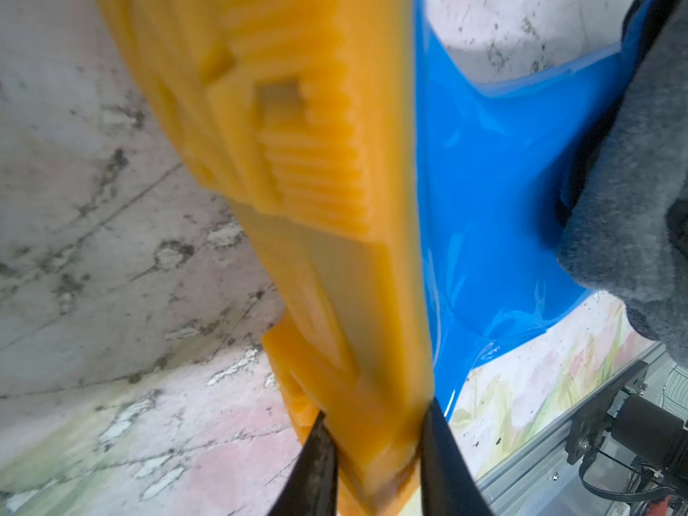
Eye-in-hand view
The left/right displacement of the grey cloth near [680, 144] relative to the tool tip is 10.8 centimetres to the right.
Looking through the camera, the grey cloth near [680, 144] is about 10.3 centimetres away.
